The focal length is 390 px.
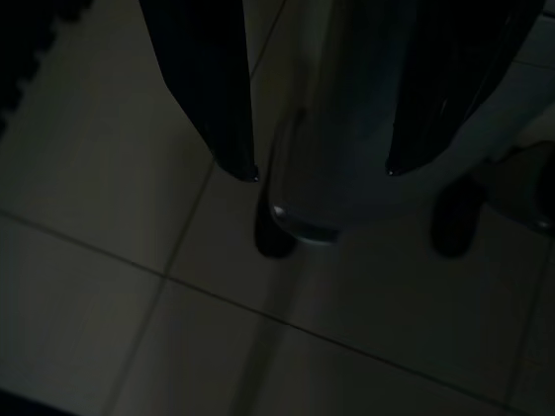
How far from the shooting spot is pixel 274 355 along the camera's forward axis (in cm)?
62.2

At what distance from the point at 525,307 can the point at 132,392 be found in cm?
65.8

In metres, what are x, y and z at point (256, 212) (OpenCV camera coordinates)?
(-0.033, 0.008, 0.650)

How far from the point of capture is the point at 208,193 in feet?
2.138

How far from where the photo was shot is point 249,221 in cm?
64.7

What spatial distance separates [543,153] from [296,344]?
17.09 inches

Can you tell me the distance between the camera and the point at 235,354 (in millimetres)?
620

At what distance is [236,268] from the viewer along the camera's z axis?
2.090ft

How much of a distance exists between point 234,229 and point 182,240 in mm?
86

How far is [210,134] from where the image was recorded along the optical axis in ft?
0.288

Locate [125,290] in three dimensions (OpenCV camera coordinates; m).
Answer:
(-0.241, 0.130, 0.627)

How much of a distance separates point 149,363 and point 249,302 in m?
0.180

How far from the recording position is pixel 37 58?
0.688 metres

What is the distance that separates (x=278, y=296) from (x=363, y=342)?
0.516 ft

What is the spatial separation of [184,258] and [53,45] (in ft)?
1.415

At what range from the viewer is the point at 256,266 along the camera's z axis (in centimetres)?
63.8

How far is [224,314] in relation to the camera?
2.058ft

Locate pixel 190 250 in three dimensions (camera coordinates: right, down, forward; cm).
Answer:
(-14.0, 6.9, 63.9)
